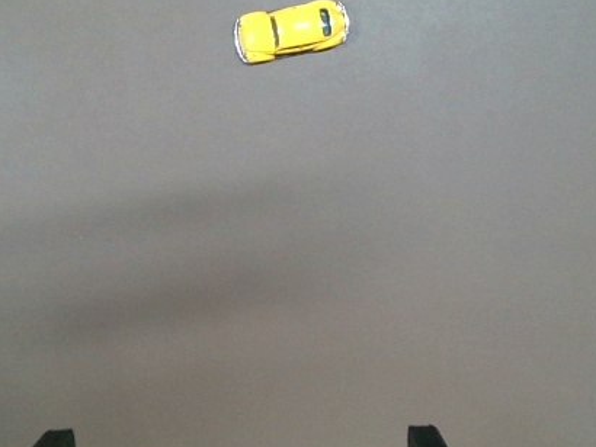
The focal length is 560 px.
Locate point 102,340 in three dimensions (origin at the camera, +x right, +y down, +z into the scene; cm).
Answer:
(-22.7, 13.6, 64.4)

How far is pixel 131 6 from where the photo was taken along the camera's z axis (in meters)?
0.57

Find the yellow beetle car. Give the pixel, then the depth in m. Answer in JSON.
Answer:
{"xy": [291, 28], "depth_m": 0.528}

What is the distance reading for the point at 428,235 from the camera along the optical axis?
616mm

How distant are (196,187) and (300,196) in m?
0.11

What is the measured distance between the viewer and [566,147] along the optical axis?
594 mm

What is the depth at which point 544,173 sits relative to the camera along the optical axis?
1.969 feet

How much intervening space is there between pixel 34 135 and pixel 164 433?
37.7 cm

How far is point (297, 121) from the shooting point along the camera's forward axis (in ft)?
1.94

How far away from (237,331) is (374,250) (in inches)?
7.11

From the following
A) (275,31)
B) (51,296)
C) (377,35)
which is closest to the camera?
(275,31)

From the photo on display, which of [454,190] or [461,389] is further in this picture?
[461,389]

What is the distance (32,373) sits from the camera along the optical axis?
0.65m

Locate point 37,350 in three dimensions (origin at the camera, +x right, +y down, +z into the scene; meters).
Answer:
(-0.307, 0.150, 0.648)

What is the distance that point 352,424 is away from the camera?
665mm

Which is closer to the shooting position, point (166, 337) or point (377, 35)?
point (377, 35)

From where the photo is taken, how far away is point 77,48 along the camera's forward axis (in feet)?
1.89

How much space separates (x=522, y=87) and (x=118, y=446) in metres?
0.62
